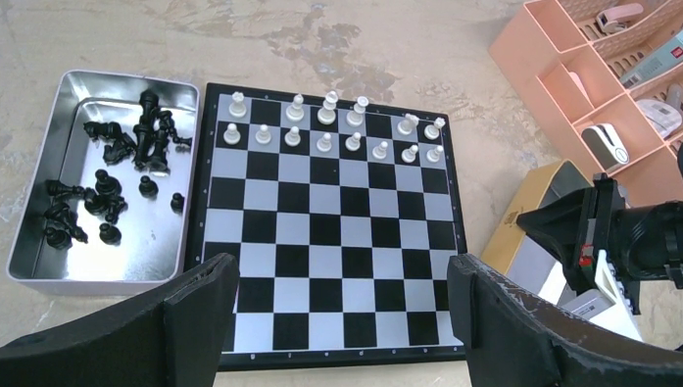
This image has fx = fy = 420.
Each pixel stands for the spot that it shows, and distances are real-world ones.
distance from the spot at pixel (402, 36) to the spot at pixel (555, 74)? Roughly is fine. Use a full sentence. The Euclidean distance from the spot at pixel (402, 36) to the spot at pixel (555, 74) measures 21 centimeters.
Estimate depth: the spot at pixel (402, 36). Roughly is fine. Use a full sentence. Along the camera's viewing axis, the spot at pixel (402, 36) is 57 centimeters out.
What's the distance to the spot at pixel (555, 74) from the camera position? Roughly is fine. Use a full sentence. The spot at pixel (555, 74) sits 54 centimeters from the camera.
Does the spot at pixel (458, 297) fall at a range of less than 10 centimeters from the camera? no
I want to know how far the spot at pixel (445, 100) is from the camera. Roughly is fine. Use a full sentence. The spot at pixel (445, 100) has a depth from the camera of 54 centimeters.
